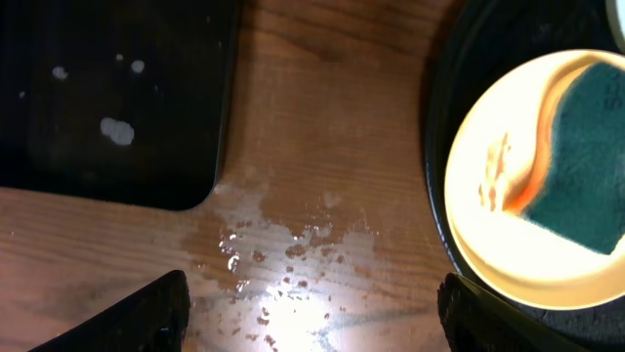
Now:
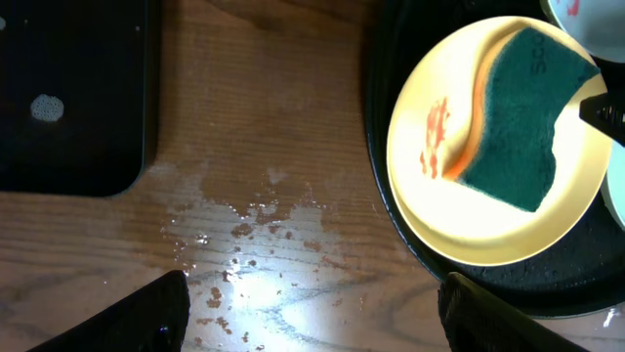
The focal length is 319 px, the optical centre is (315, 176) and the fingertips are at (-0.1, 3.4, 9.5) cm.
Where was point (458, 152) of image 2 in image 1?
[521, 186]
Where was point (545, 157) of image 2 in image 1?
[620, 196]
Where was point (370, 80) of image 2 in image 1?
[430, 111]
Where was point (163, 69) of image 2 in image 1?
[235, 96]
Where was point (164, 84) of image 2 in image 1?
[234, 110]
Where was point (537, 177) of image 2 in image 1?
[612, 217]
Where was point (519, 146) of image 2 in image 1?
[590, 183]
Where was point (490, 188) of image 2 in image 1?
[557, 226]
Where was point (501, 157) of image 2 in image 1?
[570, 195]
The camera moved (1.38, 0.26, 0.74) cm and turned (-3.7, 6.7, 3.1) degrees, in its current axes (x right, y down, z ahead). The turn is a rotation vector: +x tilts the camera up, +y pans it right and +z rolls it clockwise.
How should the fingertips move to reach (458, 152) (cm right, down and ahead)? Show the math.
Same point in image 1: (521, 186)
Lens distortion: small, but the parallax is too slight for a reliable depth
Depth by eye ~ 24.8 cm
Right of the camera = (x - centre x) * depth / focal length = (458 - 315) * 24.8 / 319 = 11.1 cm
Down from the camera = (y - centre y) * depth / focal length = (152 - 176) * 24.8 / 319 = -1.9 cm
From the fingertips = (right, down, depth) - fingertips = (11.1, -1.9, 24.8) - (-0.1, 3.4, 9.5) = (11.2, -5.3, 15.3) cm
Would the fingertips close on that exact spot? no
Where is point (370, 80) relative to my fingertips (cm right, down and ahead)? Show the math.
Same point in image 1: (430, 111)
Lens distortion: small
With the camera's turn undone = (430, 111) rotated by (3.7, -6.7, -3.1) degrees = (387, 87)
Shift in x = 387 - 370 = 17 px
Pixels from centre = 387 - 315 = 72 px
Depth = (focal length * move right - pixels from centre * move ahead) / shift = (319 * 1.38 - 72 * 0.74) / 17 = (440.22 - 53.28) / 17 = 386.94 / 17 = 22.8 cm
Right of the camera = (x - centre x) * depth / focal length = (370 - 315) * 22.8 / 319 = 3.9 cm
Down from the camera = (y - centre y) * depth / focal length = (80 - 176) * 22.8 / 319 = -6.9 cm
From the fingertips = (right, down, depth) - fingertips = (3.9, -6.9, 22.8) - (-0.1, 3.4, 9.5) = (4.0, -10.3, 13.3) cm
Would the fingertips close on that exact spot? no
